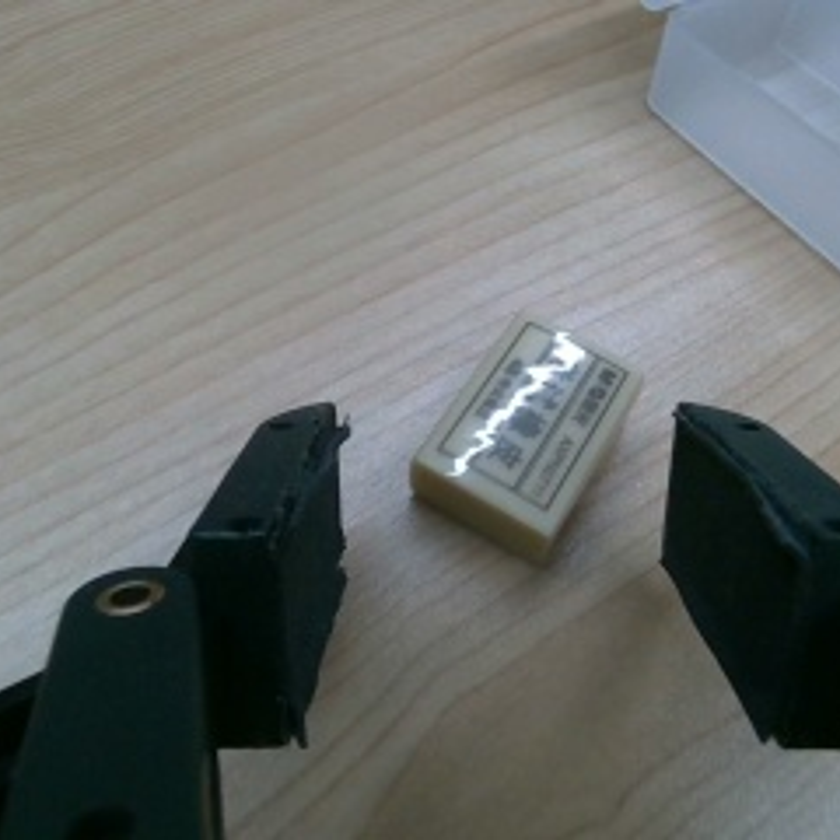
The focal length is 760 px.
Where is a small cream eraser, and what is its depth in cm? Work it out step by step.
Pixel: (530, 435)
Edges: (472, 524), (574, 341)
Apparent size = √((574 - 472)² + (524 - 341)²) = 210 px
Physical size ≈ 3.3 cm
Distance = focal length × physical size / apparent size = 760 × 3.3 / 210 = 11.9 cm
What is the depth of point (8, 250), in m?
0.140
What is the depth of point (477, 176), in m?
0.153
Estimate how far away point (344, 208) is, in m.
0.148
